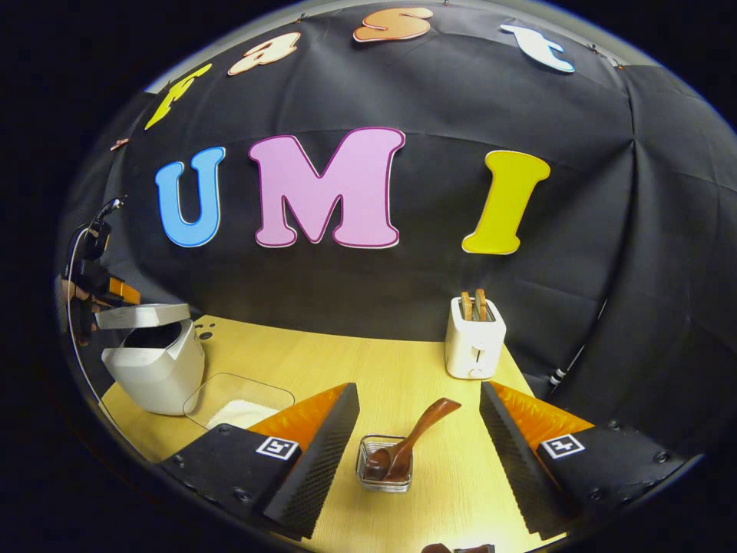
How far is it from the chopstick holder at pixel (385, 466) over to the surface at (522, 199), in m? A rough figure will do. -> The distance separating the chopstick holder at pixel (385, 466) and the surface at (522, 199) is roughly 0.63 m.
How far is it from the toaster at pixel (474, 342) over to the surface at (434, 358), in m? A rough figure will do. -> The distance separating the toaster at pixel (474, 342) and the surface at (434, 358) is roughly 0.18 m.
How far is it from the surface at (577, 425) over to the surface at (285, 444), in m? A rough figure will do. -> The distance separating the surface at (577, 425) and the surface at (285, 444) is roughly 0.12 m.
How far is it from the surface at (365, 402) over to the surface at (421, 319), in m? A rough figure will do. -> The distance separating the surface at (365, 402) and the surface at (421, 319) is roughly 0.30 m.
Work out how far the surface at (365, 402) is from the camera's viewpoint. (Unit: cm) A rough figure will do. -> The depth of the surface at (365, 402) is 48 cm.
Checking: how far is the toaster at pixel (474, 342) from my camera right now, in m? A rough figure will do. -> Relative to the camera, the toaster at pixel (474, 342) sits at a depth of 0.48 m.
